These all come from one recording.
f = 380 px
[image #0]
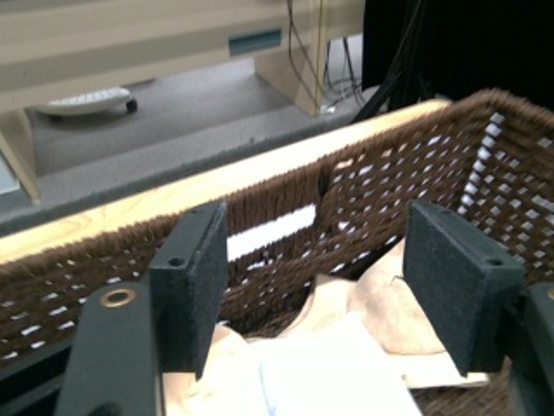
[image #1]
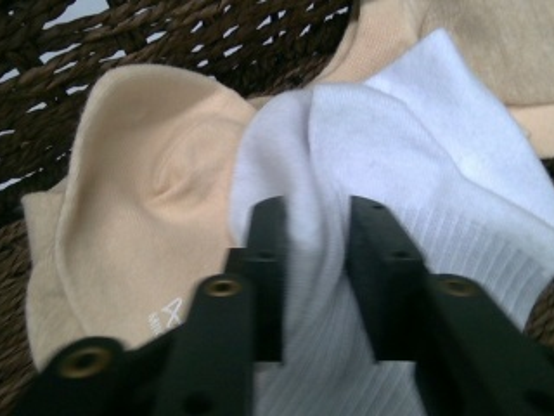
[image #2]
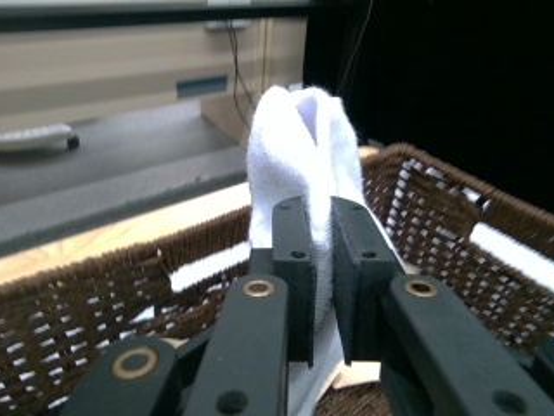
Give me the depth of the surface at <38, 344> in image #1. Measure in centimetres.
10.4 cm.
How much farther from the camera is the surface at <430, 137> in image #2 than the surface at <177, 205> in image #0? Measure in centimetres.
97.5 cm.
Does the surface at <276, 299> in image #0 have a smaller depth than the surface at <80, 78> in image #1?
No.
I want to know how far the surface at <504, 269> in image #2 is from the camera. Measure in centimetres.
28.6 cm.
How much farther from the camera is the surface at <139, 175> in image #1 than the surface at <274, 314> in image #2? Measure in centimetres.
5.5 cm.
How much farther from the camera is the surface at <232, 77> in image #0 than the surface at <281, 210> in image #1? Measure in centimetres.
196.7 cm.
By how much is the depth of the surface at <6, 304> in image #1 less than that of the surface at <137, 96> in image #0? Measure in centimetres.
178.3 cm.
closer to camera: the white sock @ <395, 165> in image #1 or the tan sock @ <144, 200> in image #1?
The white sock.
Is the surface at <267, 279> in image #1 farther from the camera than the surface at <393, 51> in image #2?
No.
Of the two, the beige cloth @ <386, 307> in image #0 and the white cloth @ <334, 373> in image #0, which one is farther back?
The beige cloth.
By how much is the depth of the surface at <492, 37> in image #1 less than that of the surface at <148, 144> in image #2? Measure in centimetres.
170.6 cm.
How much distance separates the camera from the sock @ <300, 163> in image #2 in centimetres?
11.5 cm.
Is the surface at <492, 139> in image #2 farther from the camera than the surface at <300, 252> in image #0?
Yes.
